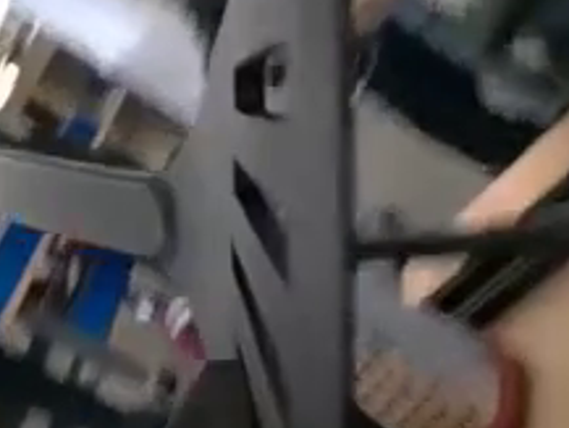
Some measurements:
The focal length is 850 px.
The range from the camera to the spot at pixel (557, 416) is 62.4 cm.
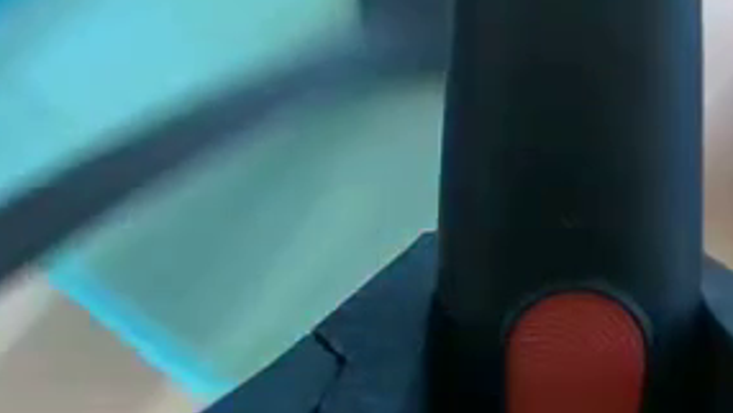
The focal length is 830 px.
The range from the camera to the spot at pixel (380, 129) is 30.2 cm.
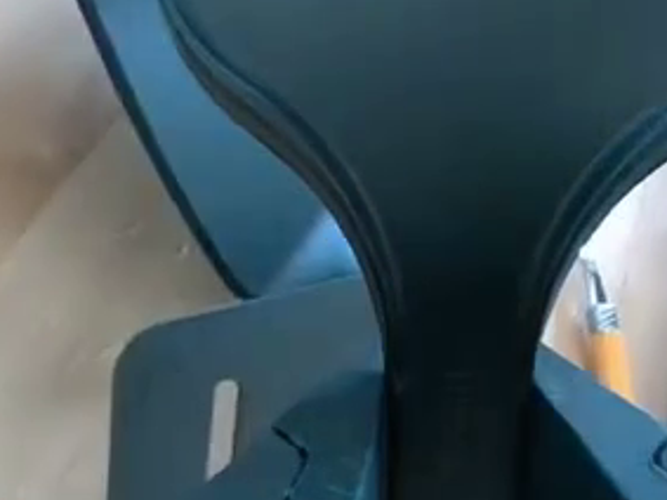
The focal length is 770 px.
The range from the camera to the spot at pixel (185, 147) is 15.9 cm.
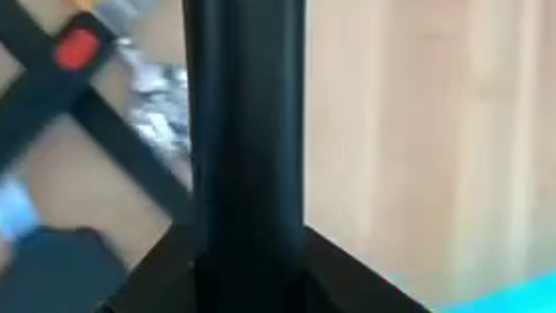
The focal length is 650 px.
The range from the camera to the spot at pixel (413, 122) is 36.7 cm.
